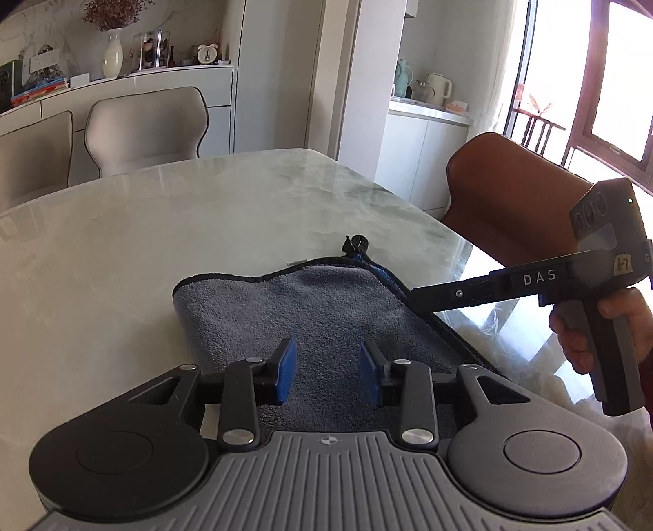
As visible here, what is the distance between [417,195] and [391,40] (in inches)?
41.57

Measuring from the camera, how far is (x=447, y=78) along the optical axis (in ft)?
5.756

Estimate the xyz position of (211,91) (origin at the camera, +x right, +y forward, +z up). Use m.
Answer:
(-0.478, 1.016, 0.751)

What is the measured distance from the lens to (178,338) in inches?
7.58

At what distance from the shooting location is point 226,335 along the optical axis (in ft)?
0.525

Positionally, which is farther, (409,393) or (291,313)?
(291,313)

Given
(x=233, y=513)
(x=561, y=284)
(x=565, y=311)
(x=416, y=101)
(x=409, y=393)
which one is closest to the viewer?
(x=233, y=513)

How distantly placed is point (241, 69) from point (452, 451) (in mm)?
1370

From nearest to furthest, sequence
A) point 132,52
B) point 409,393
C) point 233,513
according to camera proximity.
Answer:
1. point 233,513
2. point 409,393
3. point 132,52

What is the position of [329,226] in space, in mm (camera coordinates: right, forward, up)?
(1, 345, 55)

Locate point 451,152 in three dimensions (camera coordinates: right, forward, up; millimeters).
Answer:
(840, 1834, 834)

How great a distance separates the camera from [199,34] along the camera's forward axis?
1.035 meters

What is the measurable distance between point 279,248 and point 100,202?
0.984 ft

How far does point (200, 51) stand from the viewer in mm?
943

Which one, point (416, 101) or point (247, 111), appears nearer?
point (247, 111)

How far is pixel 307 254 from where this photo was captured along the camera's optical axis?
11.57 inches

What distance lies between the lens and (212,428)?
0.444ft

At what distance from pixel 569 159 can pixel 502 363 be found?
201.4 cm

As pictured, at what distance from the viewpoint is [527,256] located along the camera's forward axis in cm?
64.1

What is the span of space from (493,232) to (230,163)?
2.154 ft

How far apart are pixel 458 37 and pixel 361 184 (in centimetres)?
201.6

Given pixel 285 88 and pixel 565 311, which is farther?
pixel 285 88

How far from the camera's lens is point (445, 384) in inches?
3.26
